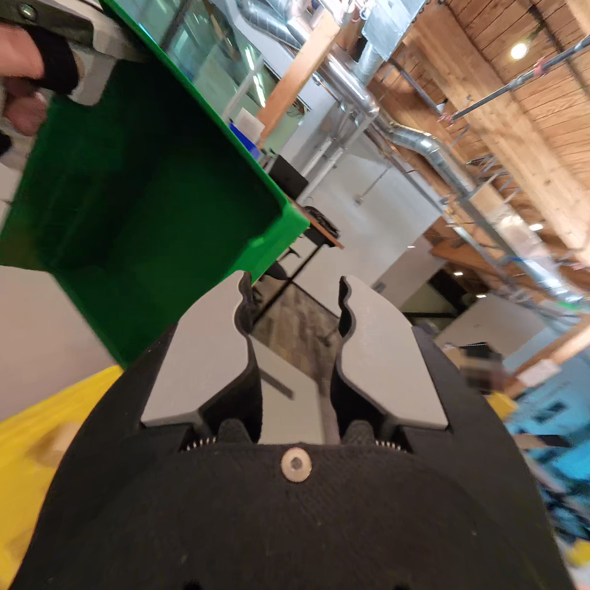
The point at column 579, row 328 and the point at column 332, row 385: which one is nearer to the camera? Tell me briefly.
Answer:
The point at column 332, row 385 is nearer.
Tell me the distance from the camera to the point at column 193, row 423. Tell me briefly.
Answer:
Its depth is about 0.06 m.
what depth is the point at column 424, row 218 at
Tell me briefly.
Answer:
Maybe 4.77 m.
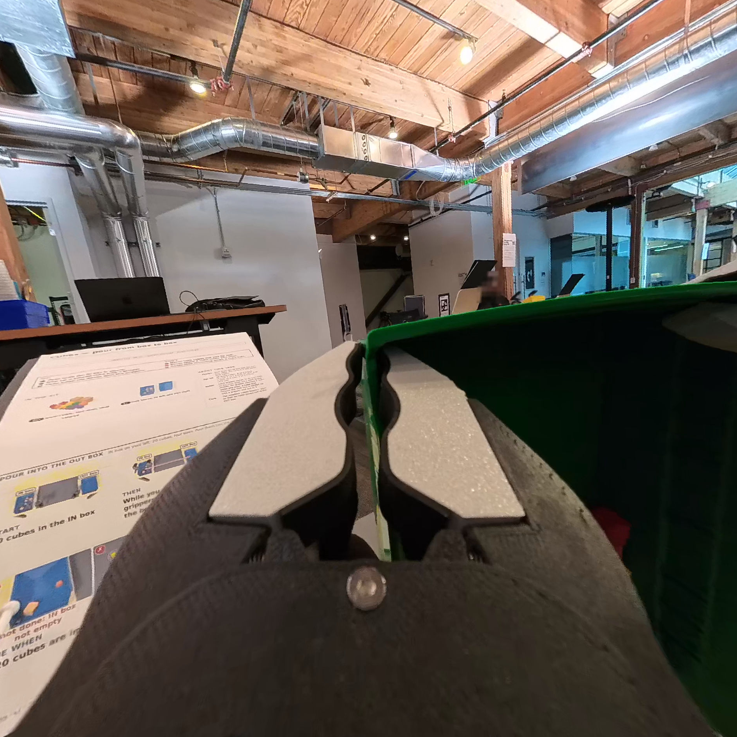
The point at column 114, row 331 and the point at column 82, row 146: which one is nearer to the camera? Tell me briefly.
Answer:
The point at column 114, row 331 is nearer.
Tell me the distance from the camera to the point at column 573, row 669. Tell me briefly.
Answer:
Its depth is about 0.04 m.
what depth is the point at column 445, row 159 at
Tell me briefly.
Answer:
Maybe 3.91 m.
